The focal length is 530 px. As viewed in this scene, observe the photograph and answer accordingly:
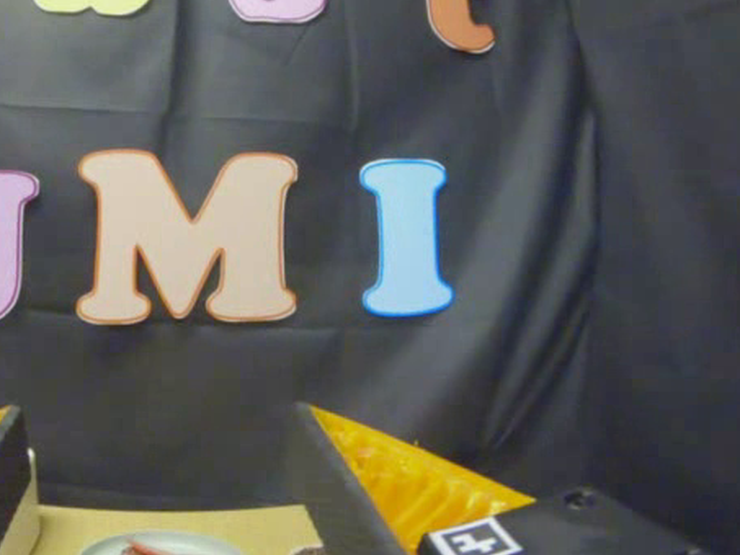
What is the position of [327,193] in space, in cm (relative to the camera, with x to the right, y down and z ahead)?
(-7.0, -16.3, 90.3)

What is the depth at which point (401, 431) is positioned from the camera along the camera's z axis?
90.9 centimetres

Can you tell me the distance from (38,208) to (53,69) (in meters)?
0.290

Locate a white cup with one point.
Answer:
(13, 546)

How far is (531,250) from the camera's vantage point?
100.8 centimetres

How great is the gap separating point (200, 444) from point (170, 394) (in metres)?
0.112

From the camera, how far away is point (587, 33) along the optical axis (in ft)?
3.513

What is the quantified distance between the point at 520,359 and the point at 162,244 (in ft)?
2.291

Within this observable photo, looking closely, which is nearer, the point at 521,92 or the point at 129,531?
the point at 129,531

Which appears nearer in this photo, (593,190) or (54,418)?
(54,418)

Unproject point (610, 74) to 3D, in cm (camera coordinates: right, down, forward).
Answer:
(58.8, -46.8, 104.7)

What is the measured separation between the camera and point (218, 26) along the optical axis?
84.6 centimetres

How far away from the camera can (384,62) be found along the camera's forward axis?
964 millimetres

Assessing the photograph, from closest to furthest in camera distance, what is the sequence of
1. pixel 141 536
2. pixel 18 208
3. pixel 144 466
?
pixel 141 536 < pixel 18 208 < pixel 144 466

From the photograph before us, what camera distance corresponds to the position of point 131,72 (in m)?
0.778

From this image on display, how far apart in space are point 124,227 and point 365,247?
40.4 centimetres

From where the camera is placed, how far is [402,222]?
37.36 inches

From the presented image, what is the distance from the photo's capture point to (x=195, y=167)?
2.678 ft
